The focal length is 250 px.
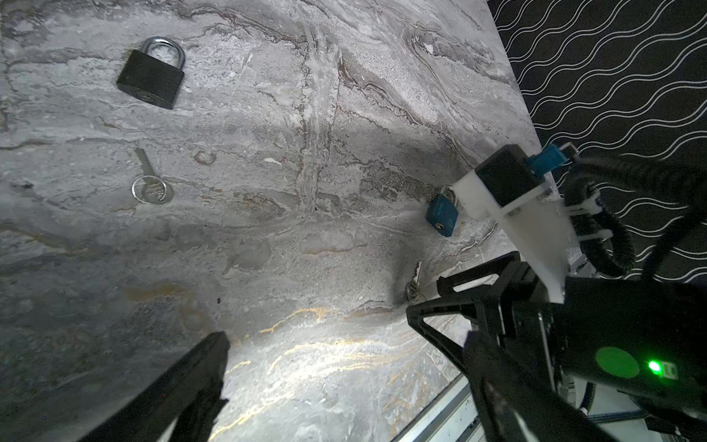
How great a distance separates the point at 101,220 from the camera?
0.492 ft

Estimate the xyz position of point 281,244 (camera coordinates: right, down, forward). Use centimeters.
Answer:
(-5.4, 2.8, 20.1)

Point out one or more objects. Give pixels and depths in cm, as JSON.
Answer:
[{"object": "black padlock", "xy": [151, 76], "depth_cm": 17.2}]

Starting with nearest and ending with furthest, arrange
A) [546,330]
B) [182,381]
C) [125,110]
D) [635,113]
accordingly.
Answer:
[182,381], [546,330], [125,110], [635,113]

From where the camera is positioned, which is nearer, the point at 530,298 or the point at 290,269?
the point at 530,298

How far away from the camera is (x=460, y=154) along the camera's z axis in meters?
0.366

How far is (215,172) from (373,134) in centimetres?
17.0

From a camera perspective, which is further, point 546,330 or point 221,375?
point 546,330

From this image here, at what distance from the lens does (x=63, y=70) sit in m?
0.157

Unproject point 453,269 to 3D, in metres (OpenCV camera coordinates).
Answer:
(0.128, 0.071, 0.299)

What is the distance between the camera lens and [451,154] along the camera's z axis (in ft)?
1.159

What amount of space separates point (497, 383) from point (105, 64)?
27.3 centimetres

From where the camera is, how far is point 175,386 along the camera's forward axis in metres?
0.070

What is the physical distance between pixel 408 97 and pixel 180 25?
25.5 centimetres

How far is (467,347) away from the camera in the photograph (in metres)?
0.095

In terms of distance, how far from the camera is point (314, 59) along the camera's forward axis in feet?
0.871

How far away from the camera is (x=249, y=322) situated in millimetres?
177

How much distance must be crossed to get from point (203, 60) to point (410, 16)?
32.8 centimetres
